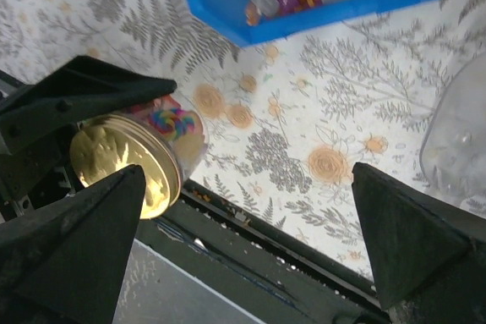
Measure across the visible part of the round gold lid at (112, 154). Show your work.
Actual span ≈ 8.2 cm
Edge pixels: (76, 134), (178, 192)
Apparent span = √((178 − 76)² + (192 − 134)²) = 117 px
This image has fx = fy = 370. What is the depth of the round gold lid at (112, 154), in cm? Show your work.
Distance from the camera = focal length × actual span / apparent span = 370 × 8.2 / 117 = 25.9 cm
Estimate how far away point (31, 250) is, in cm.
7.4
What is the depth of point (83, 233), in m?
0.096
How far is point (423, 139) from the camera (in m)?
0.324
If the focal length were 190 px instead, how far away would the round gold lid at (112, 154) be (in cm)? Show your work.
Distance from the camera = focal length × actual span / apparent span = 190 × 8.2 / 117 = 13.3 cm
